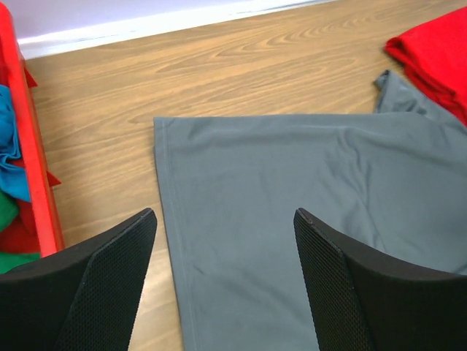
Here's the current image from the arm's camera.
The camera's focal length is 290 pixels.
the grey cloth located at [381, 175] left/right from fingers: 22.4 centimeters to the right
